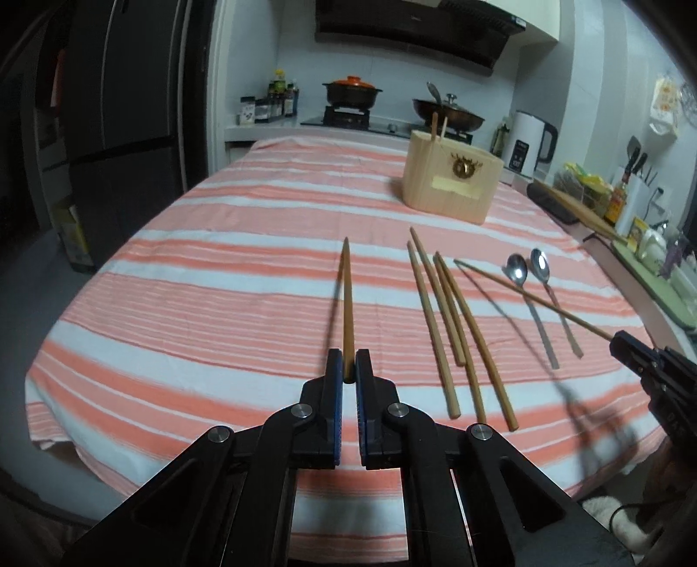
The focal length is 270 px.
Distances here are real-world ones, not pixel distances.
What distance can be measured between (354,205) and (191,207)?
263 mm

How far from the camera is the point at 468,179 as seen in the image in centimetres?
39.0

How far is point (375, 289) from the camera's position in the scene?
0.260 metres

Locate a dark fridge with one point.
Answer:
(122, 131)

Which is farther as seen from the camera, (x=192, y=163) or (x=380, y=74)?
(x=380, y=74)

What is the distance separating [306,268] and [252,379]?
13.4cm

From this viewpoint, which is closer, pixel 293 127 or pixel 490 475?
pixel 490 475

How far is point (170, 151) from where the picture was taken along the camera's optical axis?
28.07 inches

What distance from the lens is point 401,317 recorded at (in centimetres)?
23.4

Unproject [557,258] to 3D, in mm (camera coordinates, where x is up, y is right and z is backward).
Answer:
(56, 401, -391)

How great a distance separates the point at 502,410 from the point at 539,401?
0.044m

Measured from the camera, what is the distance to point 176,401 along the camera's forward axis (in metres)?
0.141

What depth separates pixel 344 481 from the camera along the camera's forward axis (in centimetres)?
12.3

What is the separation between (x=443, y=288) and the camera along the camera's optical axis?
0.911 feet

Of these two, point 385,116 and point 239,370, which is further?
point 385,116

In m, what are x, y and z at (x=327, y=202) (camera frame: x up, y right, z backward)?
(0.137, -0.029, -0.411)

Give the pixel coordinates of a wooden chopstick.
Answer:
(347,301)

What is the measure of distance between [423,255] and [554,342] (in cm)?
19.1

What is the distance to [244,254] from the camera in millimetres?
279
